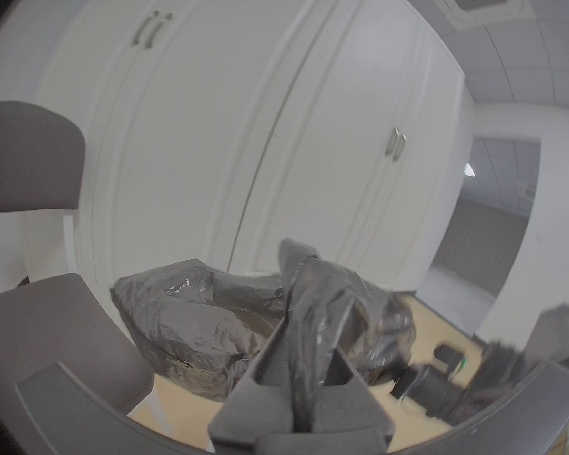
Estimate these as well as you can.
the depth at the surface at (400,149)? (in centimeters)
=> 51.9 centimeters.
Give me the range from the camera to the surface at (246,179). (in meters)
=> 0.427 meters.
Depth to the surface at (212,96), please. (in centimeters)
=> 33.8 centimeters.
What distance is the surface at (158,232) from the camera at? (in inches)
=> 16.0 inches.
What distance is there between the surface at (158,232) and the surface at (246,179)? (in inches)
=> 10.4 inches.
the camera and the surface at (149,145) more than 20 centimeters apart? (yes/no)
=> Yes.
